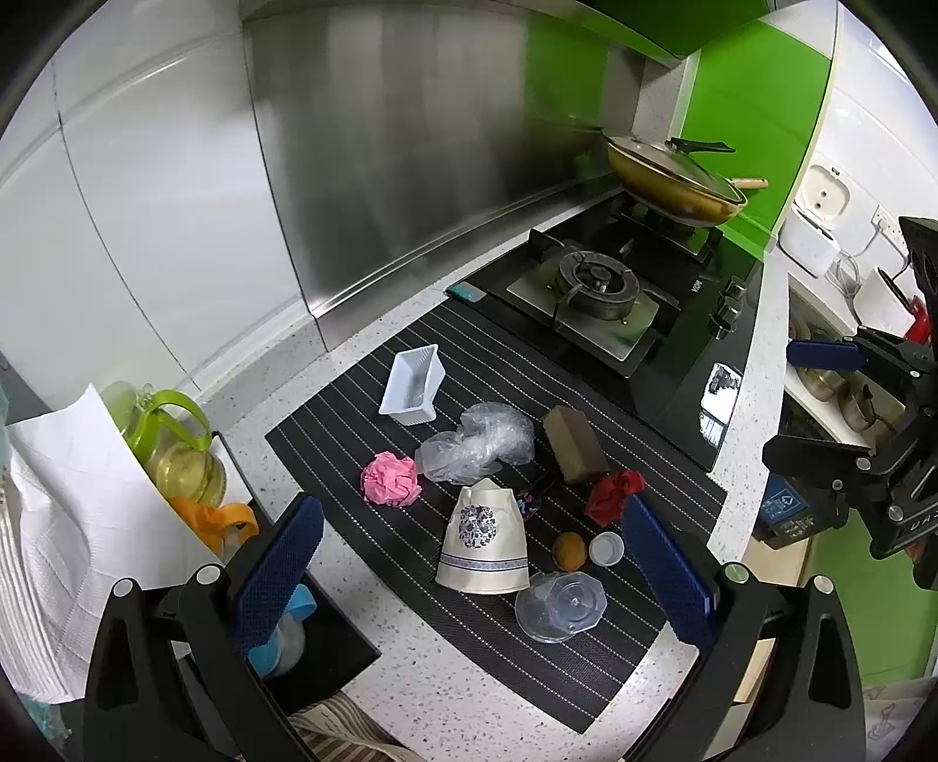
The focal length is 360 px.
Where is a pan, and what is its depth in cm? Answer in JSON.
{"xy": [662, 176], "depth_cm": 47.7}
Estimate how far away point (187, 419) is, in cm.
29.8
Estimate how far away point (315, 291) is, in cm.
36.5
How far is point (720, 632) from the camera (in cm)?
4.6
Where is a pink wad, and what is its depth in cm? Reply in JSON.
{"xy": [388, 480], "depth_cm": 29.3}
